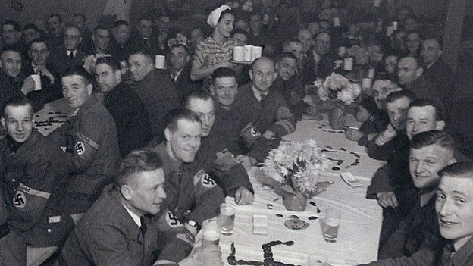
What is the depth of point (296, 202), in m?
3.348
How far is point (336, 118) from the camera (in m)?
5.590
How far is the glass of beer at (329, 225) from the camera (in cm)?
298.6
